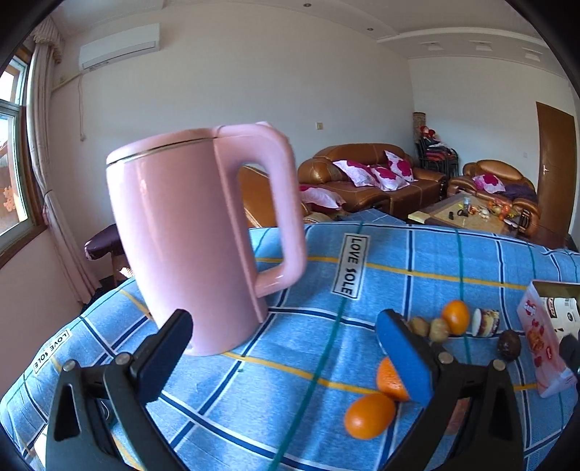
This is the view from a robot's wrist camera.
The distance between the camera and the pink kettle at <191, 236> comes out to 0.164 metres.
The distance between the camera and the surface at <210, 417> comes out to 0.137 metres.
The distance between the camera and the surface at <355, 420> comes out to 0.111 metres.
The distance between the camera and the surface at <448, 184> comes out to 2.497 metres.
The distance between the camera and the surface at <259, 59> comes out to 1.710 metres.
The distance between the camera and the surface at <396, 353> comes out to 0.079 metres.
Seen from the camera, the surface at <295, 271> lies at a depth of 0.213 metres.
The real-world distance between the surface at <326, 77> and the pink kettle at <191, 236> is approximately 2.967 metres.
